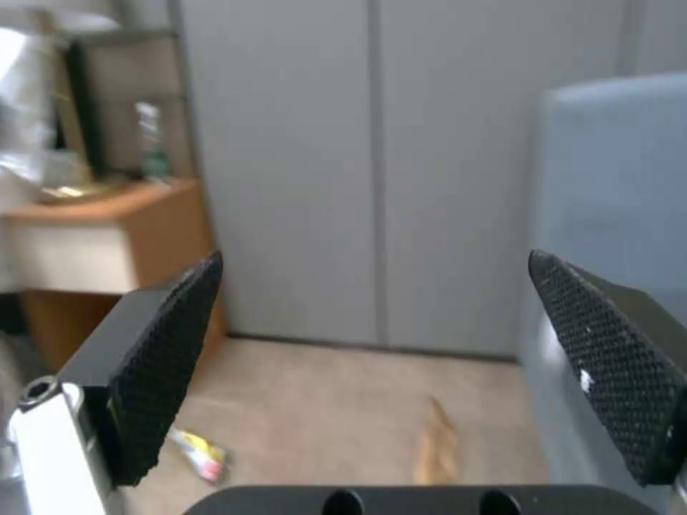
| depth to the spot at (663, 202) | 69cm. |
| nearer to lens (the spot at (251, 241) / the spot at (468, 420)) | The spot at (468, 420). |
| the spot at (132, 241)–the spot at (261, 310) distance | 49cm. |
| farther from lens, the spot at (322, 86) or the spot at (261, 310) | The spot at (261, 310). |
